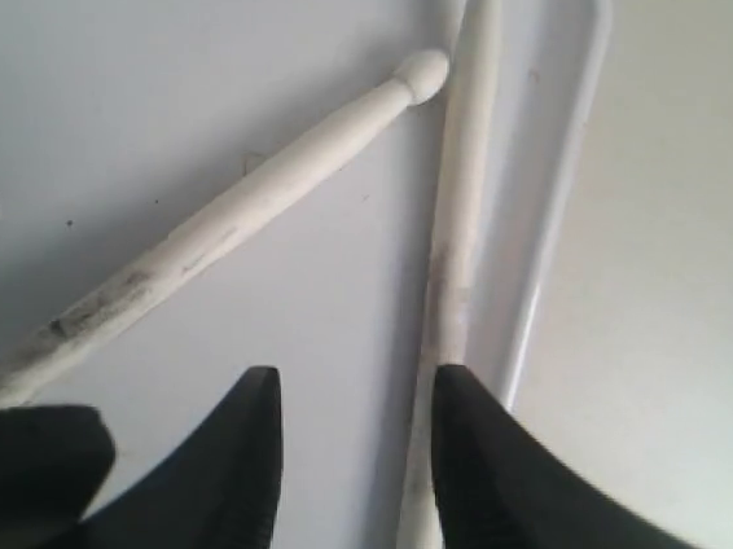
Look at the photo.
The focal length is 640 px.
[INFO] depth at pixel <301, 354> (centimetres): 19.9
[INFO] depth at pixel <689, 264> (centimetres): 24.4
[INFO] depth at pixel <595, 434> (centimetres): 23.7
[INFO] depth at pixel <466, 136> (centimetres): 20.5
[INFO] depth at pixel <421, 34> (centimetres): 20.0
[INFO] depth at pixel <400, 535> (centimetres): 21.1
